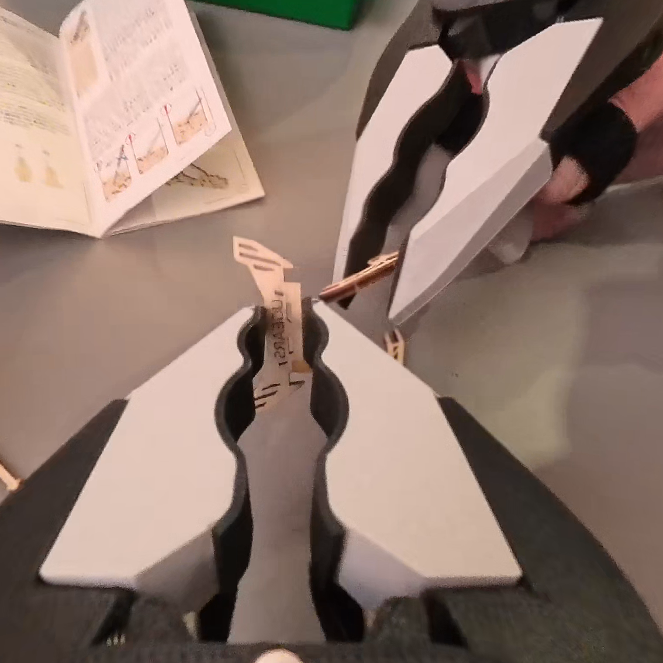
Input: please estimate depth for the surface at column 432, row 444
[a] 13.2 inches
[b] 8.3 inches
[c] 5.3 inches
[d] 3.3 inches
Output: d
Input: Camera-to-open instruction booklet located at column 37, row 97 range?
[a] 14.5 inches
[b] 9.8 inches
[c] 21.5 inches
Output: b
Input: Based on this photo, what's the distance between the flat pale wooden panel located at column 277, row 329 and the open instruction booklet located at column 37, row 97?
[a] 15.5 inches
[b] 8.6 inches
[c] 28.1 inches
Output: b
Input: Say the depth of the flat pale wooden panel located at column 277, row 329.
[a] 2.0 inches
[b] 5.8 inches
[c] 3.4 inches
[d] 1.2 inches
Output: b
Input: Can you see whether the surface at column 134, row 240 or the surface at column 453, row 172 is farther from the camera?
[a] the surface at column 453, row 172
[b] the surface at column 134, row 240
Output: b
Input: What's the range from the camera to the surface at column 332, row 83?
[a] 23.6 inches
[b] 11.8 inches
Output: b
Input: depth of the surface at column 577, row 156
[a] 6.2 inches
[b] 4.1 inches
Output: a
